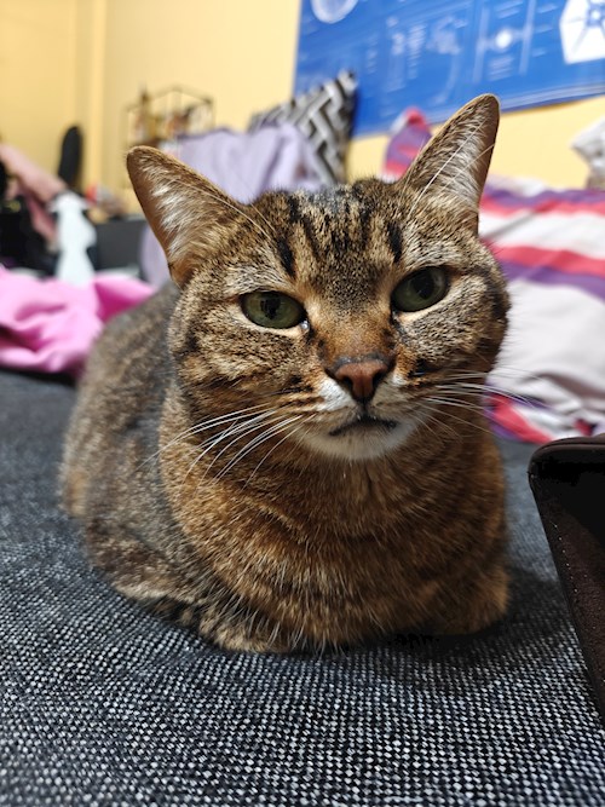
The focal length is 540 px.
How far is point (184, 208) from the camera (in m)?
0.204
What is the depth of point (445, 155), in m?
0.214
